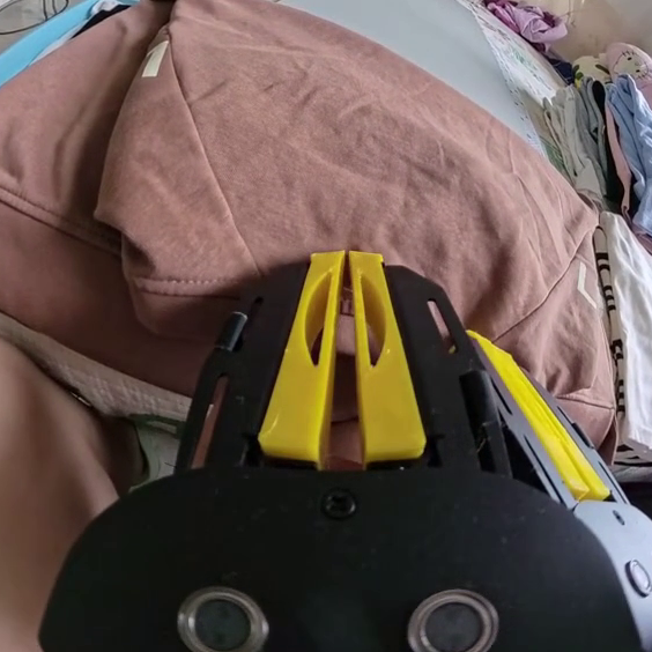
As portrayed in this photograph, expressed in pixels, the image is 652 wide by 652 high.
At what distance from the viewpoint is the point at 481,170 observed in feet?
0.777

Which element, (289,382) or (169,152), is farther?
(169,152)

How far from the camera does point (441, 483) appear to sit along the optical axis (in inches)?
2.16

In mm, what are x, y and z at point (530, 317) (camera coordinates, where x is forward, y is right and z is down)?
(223, 158, 0)

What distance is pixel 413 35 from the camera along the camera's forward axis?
1.449ft

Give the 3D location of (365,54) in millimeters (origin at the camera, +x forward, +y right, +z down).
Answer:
(261, 40, -285)

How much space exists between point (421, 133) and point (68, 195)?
0.857ft

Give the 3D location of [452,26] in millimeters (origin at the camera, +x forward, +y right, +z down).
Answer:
(601, 360, -831)

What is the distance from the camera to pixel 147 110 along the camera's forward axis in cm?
14.4

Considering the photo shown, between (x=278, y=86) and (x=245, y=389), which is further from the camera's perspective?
(x=278, y=86)

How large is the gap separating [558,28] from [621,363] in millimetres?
2185

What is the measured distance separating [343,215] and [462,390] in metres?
0.146

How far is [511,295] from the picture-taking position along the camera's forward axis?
0.221 meters

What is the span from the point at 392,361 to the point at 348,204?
14.1 centimetres

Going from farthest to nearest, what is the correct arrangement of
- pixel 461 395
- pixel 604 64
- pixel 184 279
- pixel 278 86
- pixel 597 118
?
pixel 604 64 > pixel 597 118 > pixel 278 86 > pixel 184 279 > pixel 461 395

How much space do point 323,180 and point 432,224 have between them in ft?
0.277

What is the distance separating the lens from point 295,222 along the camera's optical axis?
0.589 feet

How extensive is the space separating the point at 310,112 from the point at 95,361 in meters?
0.227

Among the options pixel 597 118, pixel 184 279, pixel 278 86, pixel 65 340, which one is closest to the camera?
pixel 184 279

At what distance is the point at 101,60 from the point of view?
172 mm

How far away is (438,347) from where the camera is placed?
3.33 inches

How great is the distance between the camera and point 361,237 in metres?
0.194

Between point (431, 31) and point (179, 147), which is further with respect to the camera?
point (431, 31)
